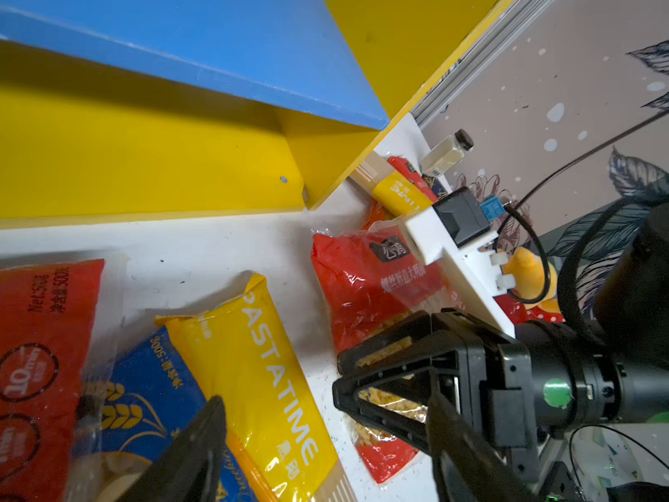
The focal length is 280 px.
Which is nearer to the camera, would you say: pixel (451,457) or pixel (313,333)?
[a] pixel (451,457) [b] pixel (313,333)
a
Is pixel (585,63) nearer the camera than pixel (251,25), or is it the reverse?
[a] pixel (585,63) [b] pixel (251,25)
b
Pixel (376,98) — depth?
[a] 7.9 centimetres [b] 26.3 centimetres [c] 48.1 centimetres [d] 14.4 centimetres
b
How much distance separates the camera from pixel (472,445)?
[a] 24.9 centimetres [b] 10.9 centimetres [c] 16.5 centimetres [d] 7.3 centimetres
d
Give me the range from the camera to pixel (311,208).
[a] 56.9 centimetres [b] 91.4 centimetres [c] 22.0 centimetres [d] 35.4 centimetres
d
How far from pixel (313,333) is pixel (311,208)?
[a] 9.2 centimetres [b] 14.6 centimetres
b
